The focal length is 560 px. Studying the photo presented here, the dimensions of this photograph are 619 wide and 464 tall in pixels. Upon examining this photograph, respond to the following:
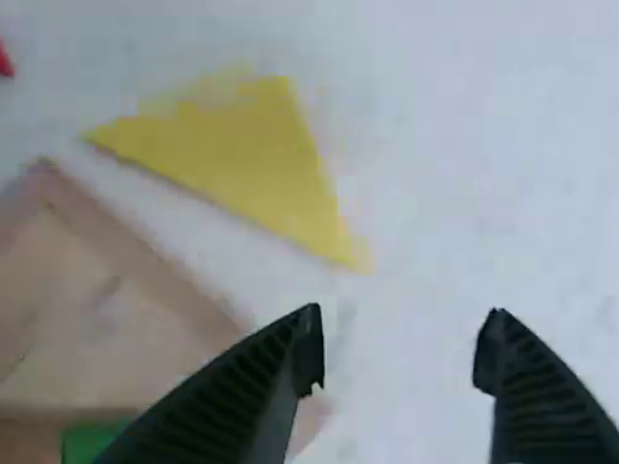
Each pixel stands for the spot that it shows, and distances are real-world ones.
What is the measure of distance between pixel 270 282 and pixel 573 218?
111mm

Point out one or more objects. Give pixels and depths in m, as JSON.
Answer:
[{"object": "yellow triangle", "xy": [242, 160], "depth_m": 0.180}]

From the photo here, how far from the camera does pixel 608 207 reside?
0.199 m

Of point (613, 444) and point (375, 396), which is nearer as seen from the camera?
point (613, 444)

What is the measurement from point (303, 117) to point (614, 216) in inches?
4.66

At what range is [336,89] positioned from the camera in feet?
0.625

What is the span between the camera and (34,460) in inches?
7.16

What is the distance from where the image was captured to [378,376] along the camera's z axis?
7.65 inches

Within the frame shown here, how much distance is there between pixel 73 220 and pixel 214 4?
0.271ft

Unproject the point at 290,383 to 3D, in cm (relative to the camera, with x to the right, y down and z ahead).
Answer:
(-0.4, 3.0, 11.2)

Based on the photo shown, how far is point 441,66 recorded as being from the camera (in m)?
0.193

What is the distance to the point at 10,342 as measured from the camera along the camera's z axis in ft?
0.601

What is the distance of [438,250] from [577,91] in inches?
2.99

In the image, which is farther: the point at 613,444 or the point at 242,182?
the point at 242,182

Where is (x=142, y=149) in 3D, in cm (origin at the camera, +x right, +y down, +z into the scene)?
(-5.1, -2.6, 17.9)

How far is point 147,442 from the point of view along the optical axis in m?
0.088

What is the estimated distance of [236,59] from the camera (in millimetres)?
188

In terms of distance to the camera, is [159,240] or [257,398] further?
[159,240]
